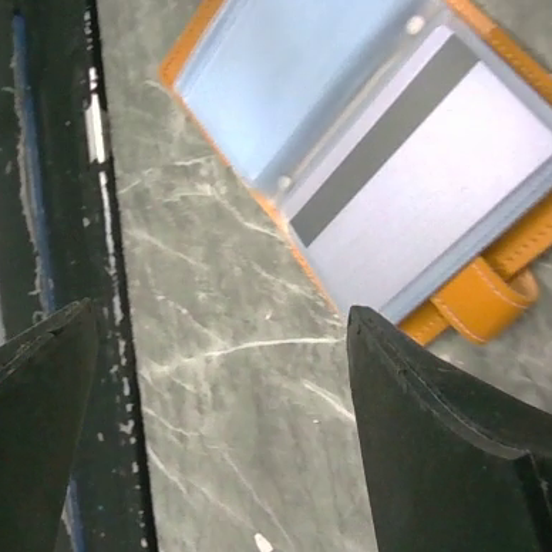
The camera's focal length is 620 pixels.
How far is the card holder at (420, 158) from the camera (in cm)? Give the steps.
Actual size ≈ 9.7 cm
Edge pixels: (283, 231), (484, 16)
Size in pixels = √((484 − 283)² + (231 − 16)²) = 294 px
Distance from the camera = focal length × actual size ÷ size in pixels = 620 × 9.7 ÷ 294 = 20.5 cm
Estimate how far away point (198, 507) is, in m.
0.293
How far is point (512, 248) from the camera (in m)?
0.180
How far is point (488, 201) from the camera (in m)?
0.176
